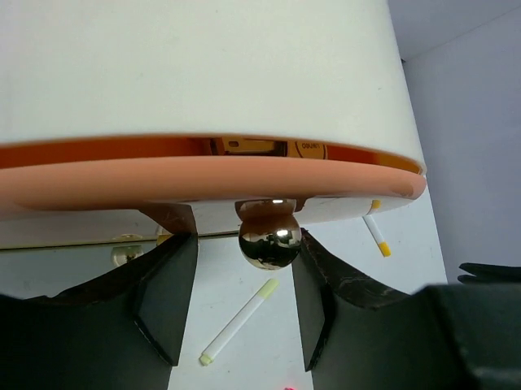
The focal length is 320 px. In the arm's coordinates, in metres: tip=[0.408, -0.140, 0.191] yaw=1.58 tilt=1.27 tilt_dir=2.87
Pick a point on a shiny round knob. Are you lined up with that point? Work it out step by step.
Shiny round knob: pixel (270, 239)
Going straight down, the gripper lands at: (242, 233)
Gap right in the image ≈ -0.016 m (as if seen from straight overhead; perspective puts the point's pixel right of the landing spot)
Gap up in the image ≈ -0.008 m
Image right, in the arm's axes = (cos(yaw), sin(yaw)) = (cos(1.58), sin(1.58)) = (-0.009, 1.000)
Image up, in the arm's axes = (-sin(yaw), cos(yaw)) = (-1.000, -0.009)
Move = gap right * image right + gap up * image up = -0.016 * (-0.009, 1.000) + (-0.008) * (-1.000, -0.009) = (0.008, -0.016) m
Goal = tip + move = (0.408, -0.140) + (0.008, -0.016) = (0.416, -0.156) m
Distance to move = sqrt(0.008^2 + (-0.016)^2) = 0.018 m
Lined up (within 0.02 m)? 0.018 < 0.02, so yes
